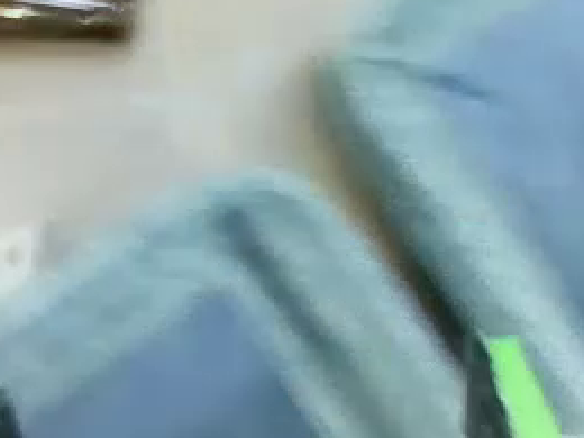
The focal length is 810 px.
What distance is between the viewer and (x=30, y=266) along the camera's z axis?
309 mm

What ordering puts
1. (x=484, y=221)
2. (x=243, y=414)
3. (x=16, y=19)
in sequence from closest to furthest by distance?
(x=484, y=221)
(x=16, y=19)
(x=243, y=414)

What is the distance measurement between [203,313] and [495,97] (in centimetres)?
14.6

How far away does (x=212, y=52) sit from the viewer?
0.32 metres

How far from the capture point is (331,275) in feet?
0.86

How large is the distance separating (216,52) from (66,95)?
0.207 feet

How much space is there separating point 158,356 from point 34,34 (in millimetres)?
132

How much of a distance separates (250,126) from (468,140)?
0.09 meters

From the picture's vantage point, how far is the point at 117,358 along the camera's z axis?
0.31 meters

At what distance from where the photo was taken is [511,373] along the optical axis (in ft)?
0.41

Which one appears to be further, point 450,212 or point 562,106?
point 562,106

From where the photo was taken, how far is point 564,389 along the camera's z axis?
244mm

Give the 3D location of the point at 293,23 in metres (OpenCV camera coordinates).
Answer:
(0.001, -0.079, 0.326)

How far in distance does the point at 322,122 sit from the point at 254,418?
0.396 feet

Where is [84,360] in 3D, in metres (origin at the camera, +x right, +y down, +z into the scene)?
(-0.079, 0.055, 0.305)

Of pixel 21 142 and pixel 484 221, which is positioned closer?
pixel 484 221

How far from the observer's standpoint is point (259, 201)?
0.26 m

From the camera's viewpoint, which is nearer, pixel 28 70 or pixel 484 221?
pixel 484 221

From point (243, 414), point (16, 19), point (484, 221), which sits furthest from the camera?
point (243, 414)

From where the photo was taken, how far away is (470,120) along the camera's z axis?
0.32 metres

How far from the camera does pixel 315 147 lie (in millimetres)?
326

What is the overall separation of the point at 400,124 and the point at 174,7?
12.7 centimetres

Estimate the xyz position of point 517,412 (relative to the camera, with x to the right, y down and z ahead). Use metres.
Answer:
(0.034, 0.029, 0.116)
